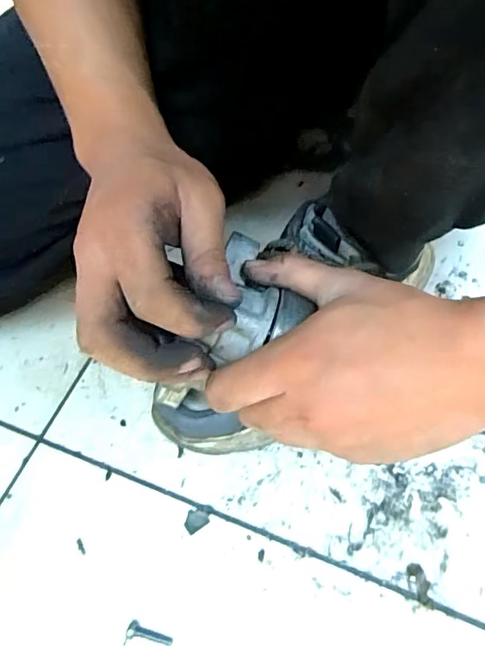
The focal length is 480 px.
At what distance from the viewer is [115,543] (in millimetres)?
342

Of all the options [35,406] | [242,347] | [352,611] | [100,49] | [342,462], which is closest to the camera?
[242,347]

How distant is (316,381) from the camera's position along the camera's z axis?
195mm

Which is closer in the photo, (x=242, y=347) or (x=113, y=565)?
(x=242, y=347)

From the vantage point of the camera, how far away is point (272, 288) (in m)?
0.240

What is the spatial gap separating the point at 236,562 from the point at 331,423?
0.605 feet

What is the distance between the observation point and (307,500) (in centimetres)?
34.7

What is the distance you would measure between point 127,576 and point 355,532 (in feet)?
0.502

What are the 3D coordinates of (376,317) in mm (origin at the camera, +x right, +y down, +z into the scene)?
(58, -3, 202)

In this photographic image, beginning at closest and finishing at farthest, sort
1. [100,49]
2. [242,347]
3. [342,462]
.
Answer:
[242,347]
[100,49]
[342,462]

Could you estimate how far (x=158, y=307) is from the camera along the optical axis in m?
0.196

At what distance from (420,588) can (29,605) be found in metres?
0.249

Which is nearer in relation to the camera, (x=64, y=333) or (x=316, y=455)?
(x=316, y=455)

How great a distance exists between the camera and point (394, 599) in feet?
1.034

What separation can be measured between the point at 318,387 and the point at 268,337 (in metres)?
0.041

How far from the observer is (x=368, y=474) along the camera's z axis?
352mm

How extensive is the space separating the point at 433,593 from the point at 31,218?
14.25 inches

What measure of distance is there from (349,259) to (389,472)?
6.26 inches

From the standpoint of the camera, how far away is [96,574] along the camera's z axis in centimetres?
33.4

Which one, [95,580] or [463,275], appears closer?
[95,580]

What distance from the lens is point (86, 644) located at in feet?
1.036

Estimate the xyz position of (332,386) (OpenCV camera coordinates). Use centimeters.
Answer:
(3.7, 2.5, 19.3)

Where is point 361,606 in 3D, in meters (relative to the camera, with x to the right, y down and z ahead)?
(0.077, 0.179, 0.315)
